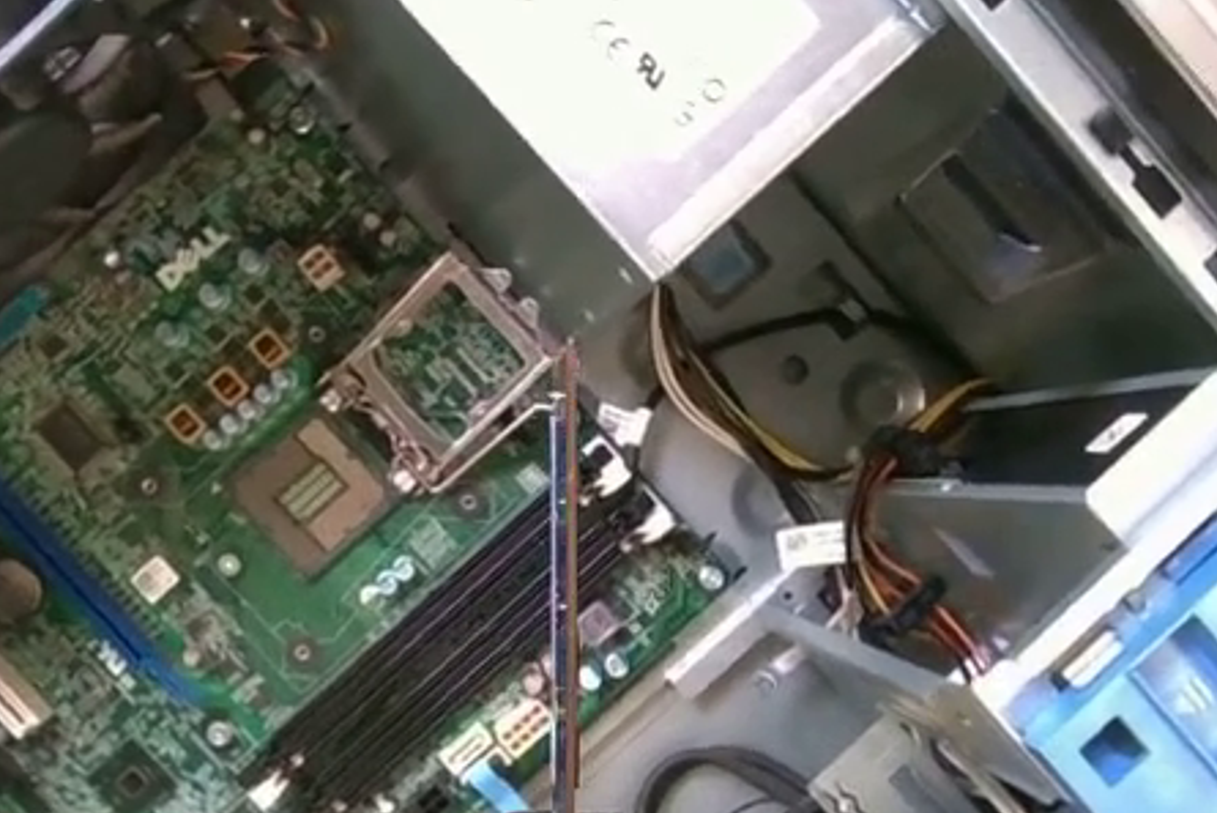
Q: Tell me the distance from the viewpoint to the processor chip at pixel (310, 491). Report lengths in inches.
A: 14in
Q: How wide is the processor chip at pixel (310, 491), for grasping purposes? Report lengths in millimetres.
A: 39mm
